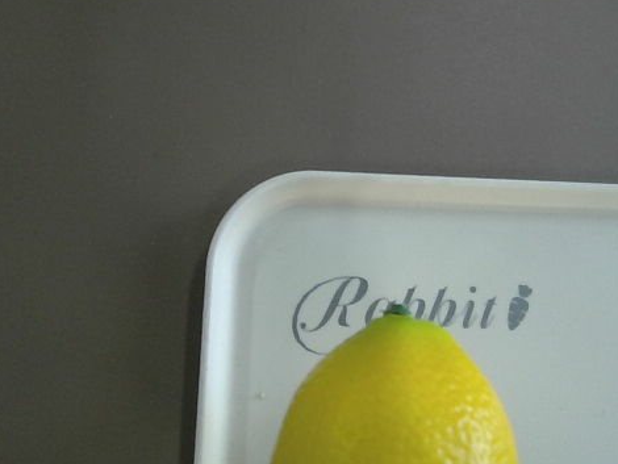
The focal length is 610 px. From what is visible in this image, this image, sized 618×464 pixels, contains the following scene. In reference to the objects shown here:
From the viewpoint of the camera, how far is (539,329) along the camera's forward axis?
0.223m

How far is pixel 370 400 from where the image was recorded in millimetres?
121

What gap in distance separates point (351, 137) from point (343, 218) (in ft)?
0.104

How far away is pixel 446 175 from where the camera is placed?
231mm

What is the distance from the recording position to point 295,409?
134mm

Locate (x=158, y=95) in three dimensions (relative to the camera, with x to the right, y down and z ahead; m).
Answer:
(-0.055, -0.050, 0.229)

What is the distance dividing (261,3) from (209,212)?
0.084m

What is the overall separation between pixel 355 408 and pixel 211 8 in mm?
172

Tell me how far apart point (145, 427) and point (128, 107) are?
113mm

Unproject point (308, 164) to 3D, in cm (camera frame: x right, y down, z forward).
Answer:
(0.0, -2.5, 22.8)

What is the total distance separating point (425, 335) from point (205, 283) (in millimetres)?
97

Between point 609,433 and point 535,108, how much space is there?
12.6 centimetres

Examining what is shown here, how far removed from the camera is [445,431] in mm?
116

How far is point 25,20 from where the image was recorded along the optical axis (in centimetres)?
22.9

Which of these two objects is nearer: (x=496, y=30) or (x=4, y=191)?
(x=4, y=191)

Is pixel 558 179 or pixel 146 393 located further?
pixel 558 179

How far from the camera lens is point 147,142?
0.741 feet

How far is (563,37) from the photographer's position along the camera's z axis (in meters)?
0.243

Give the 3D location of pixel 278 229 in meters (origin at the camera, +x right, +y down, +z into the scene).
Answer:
(-0.011, -0.001, 0.223)

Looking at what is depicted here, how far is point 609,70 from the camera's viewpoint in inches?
9.54
